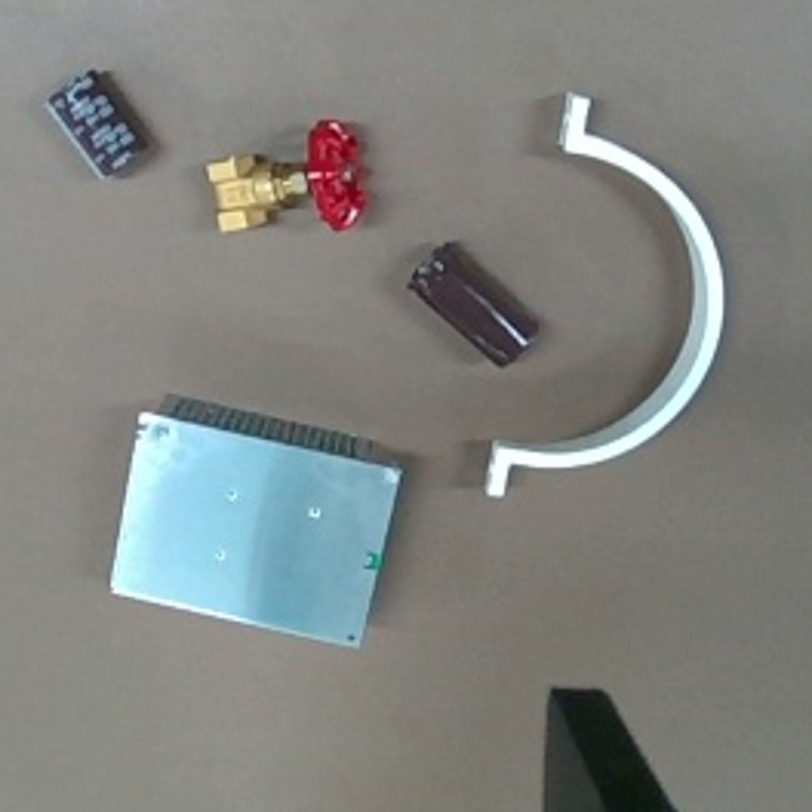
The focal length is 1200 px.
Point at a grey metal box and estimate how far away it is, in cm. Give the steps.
Position in the image: (253, 518)
Edge pixels: (126, 489), (384, 549)
Size in the image = sqrt((384 - 126)**2 + (549 - 489)**2) = 265 px
True size ~ 13.0 cm
Distance = focal length * true size / size in the image = 1200 * 13.0 / 265 = 58.9 cm
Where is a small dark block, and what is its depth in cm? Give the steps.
Position in the image: (447, 281)
Edge pixels: (426, 258), (525, 351)
Size in the image = sqrt((525 - 426)**2 + (351 - 258)**2) = 136 px
True size ~ 6.5 cm
Distance = focal length * true size / size in the image = 1200 * 6.5 / 136 = 57.4 cm
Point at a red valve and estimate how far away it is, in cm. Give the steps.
Position in the image: (336, 167)
Edge pixels: (328, 120), (342, 230)
Size in the image = sqrt((342 - 328)**2 + (230 - 120)**2) = 111 px
True size ~ 5.1 cm
Distance = focal length * true size / size in the image = 1200 * 5.1 / 111 = 55.1 cm
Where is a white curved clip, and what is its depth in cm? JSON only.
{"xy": [622, 435], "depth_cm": 57.6}
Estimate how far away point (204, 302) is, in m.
0.61
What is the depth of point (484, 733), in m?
0.64
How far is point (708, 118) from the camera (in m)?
0.56
